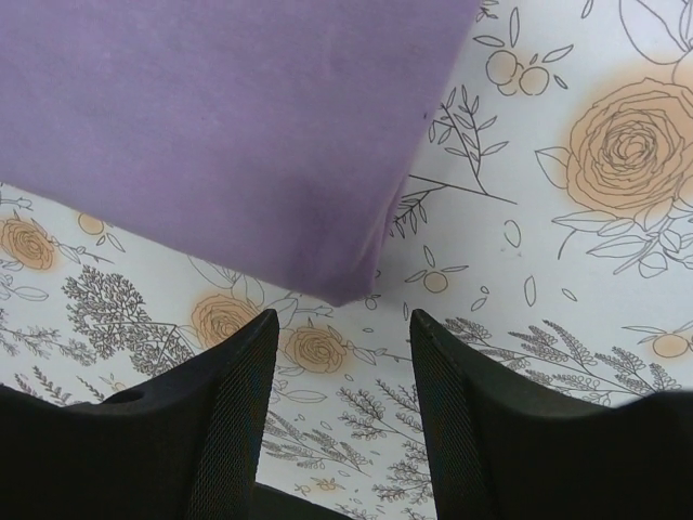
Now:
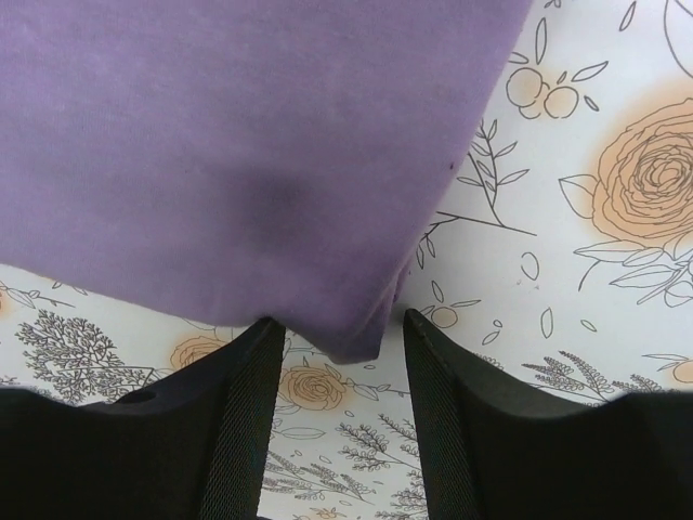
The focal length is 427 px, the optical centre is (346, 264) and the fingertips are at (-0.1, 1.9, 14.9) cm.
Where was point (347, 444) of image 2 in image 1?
[346, 410]
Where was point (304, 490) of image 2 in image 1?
[306, 457]
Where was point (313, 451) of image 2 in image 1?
[315, 415]
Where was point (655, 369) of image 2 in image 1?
[635, 342]
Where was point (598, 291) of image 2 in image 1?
[576, 260]
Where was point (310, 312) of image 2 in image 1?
[312, 265]
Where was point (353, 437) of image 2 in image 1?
[352, 402]
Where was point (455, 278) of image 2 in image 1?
[444, 244]
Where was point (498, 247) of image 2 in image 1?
[483, 214]
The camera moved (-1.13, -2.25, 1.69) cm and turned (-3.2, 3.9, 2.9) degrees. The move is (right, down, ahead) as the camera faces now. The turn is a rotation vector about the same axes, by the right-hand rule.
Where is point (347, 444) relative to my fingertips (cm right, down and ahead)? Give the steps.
Same point in image 1: (346, 410)
Lens distortion: small
Without the rotation = (346, 410) rotated by (3.2, -3.9, -2.9) degrees = (324, 385)
Shift in y = 385 - 444 = -59 px
Pixels from centre = 385 - 264 = 121 px
Depth = (focal length * move down - pixels from centre * move ahead) / shift = (427 * (-2.25) - 121 * 1.69) / (-59) = (-960.75 - 204.49) / (-59) = -1165.24 / (-59) = 19.7 cm
Right of the camera = (x - centre x) * depth / focal length = (347 - 346) * 19.7 / 427 = 0.0 cm
Down from the camera = (y - centre y) * depth / focal length = (444 - 264) * 19.7 / 427 = 8.3 cm
From the fingertips = (right, down, depth) - fingertips = (0.0, 8.3, 19.7) - (-0.1, 1.9, 14.9) = (0.1, 6.4, 4.8) cm
Would closing now pinch that exact spot? no
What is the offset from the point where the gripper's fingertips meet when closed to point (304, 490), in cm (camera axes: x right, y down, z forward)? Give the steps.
Same point in image 1: (306, 457)
Lens distortion: small
Without the rotation = (306, 457) rotated by (3.2, -3.9, -2.9) degrees = (287, 433)
Shift in y = 433 - 490 = -57 px
Pixels from centre = 433 - 264 = 169 px
Depth = (focal length * move down - pixels from centre * move ahead) / shift = (427 * (-2.25) - 169 * 1.69) / (-57) = (-960.75 - 285.61) / (-57) = -1246.36 / (-57) = 21.9 cm
Right of the camera = (x - centre x) * depth / focal length = (304 - 346) * 21.9 / 427 = -2.2 cm
Down from the camera = (y - centre y) * depth / focal length = (490 - 264) * 21.9 / 427 = 11.6 cm
From the fingertips = (right, down, depth) - fingertips = (-2.2, 11.6, 21.9) - (-0.1, 1.9, 14.9) = (-2.1, 9.7, 7.0) cm
Would closing now pinch that exact spot? no
